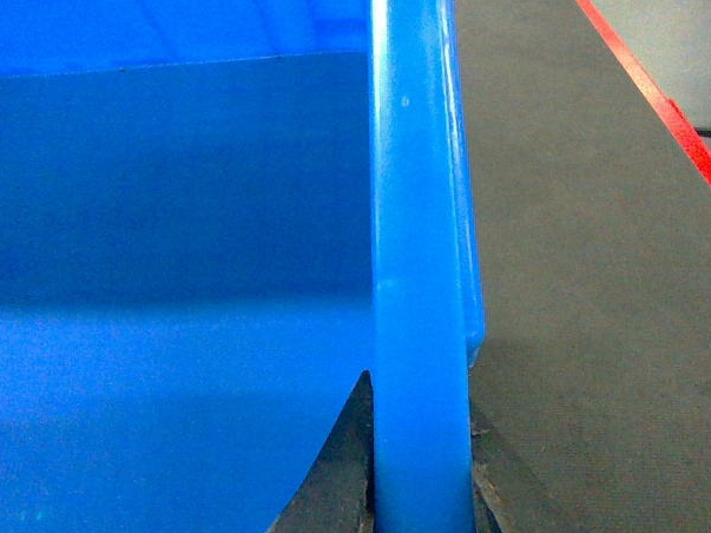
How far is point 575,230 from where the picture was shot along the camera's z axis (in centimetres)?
48.0

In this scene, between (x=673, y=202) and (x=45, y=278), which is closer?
(x=45, y=278)

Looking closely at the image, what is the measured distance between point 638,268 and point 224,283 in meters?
0.397

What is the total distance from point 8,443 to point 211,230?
0.493ft

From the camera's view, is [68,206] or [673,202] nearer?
[68,206]

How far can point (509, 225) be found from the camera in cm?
53.2

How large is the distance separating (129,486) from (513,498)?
0.720 feet

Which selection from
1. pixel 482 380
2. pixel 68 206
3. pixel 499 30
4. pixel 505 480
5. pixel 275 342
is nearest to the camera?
pixel 505 480

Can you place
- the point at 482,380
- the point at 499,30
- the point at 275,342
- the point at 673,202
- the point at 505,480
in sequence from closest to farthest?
1. the point at 505,480
2. the point at 275,342
3. the point at 482,380
4. the point at 673,202
5. the point at 499,30

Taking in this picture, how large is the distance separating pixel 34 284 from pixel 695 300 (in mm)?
536

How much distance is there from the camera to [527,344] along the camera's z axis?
0.399 m

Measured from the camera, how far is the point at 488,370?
42.3 cm

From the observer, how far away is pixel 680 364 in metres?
0.373

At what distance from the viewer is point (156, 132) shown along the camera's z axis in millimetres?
297

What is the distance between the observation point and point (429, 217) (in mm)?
81

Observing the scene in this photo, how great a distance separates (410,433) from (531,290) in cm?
39.3

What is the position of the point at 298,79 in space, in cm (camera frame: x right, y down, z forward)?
(-3.5, -11.5, 29.3)

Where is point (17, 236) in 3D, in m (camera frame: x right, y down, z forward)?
(-0.207, -0.018, 0.289)

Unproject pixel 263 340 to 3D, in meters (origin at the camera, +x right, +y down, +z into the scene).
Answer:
(-0.048, 0.038, 0.244)

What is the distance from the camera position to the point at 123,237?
0.918 ft

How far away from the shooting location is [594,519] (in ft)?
1.036

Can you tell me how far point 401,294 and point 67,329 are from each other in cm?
25.1

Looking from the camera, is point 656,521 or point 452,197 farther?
point 656,521
